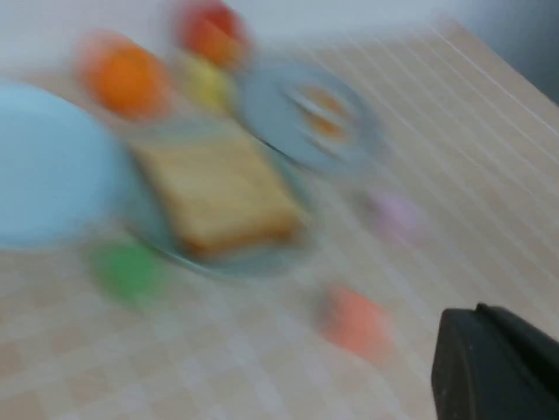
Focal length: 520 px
Of the two, the surface at <323, 69> and the surface at <420, 255>, the one nearest the camera is the surface at <420, 255>.
The 3D distance between the surface at <512, 207> and the surface at <166, 104> comes to 0.444 meters.
Of the surface at <132, 244> and the surface at <166, 104>, the one farther from the camera is the surface at <166, 104>.
Looking through the camera, the surface at <301, 87> is about 0.679 meters away.
